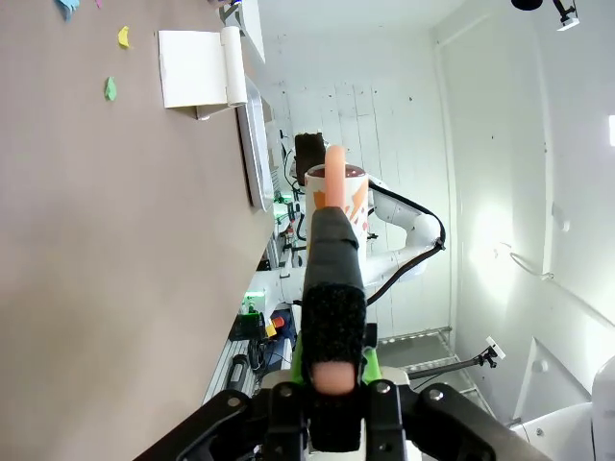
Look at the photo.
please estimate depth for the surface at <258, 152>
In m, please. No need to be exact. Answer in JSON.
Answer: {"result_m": 1.1}
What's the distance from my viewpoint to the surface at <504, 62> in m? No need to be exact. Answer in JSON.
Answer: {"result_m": 2.2}
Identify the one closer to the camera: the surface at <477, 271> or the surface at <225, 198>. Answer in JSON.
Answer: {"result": "surface at <225, 198>"}
